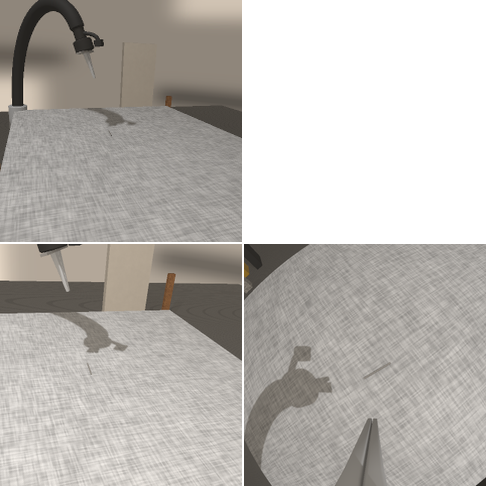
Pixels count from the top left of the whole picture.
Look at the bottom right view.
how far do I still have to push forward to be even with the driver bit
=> 8.6 inches.
